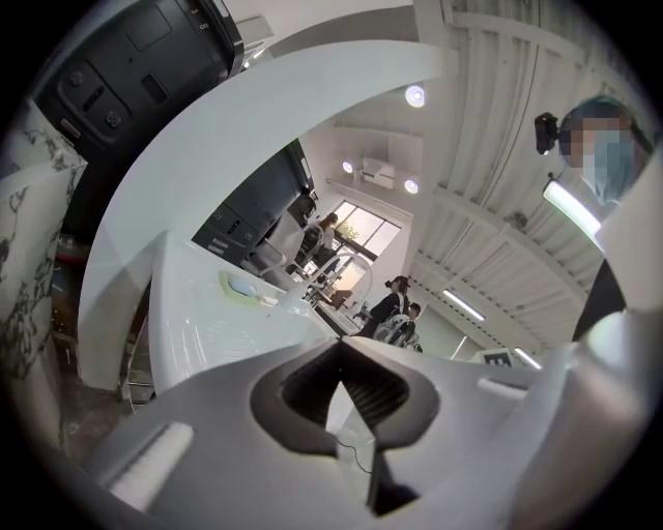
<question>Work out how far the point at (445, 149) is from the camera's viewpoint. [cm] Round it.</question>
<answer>120 centimeters.</answer>
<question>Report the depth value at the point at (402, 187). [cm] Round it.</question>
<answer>501 centimeters.</answer>
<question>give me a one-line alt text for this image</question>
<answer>Fisheye view over a gripper in a bright white indoor space, with a masked person at the right and other people in the background.</answer>
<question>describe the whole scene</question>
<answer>A fisheye camera looks over a grey gripper toward a glossy white surface and a big curved white arch, with black panels behind them. A person in a face mask is at the right edge, and more people are in the background near a bright window. The ceiling is white and ribbed, and there is a marble-patterned surface at the far left.</answer>
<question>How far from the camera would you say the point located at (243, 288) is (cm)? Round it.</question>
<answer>38 centimeters.</answer>
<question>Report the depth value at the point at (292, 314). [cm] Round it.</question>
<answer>59 centimeters.</answer>
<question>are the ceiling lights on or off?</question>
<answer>they're on</answer>
